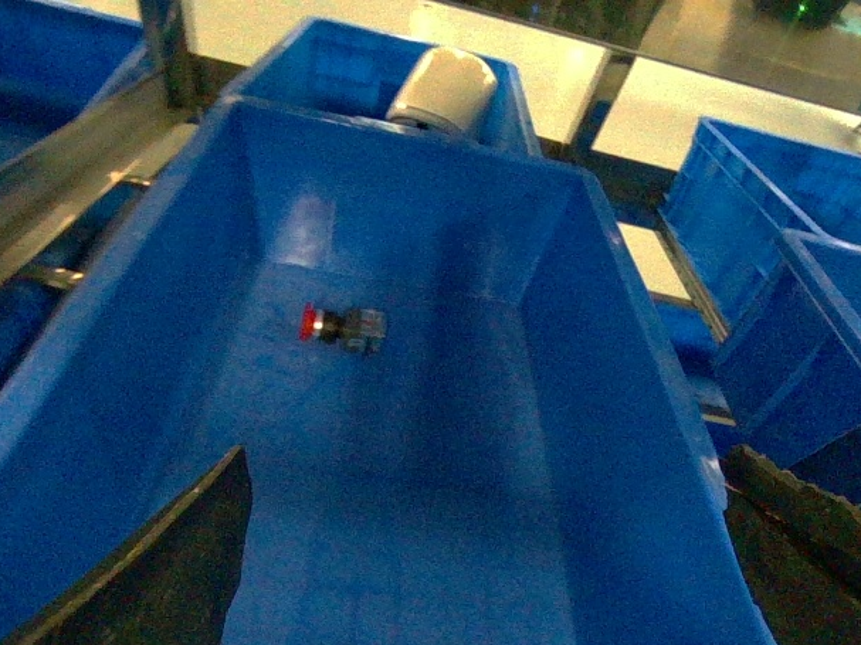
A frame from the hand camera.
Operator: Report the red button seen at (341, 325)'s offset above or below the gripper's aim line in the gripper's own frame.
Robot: Down 18.2 cm
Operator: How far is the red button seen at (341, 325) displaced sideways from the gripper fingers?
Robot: Left 8.8 cm
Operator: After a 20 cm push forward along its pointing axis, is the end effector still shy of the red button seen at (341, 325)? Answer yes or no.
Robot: Yes
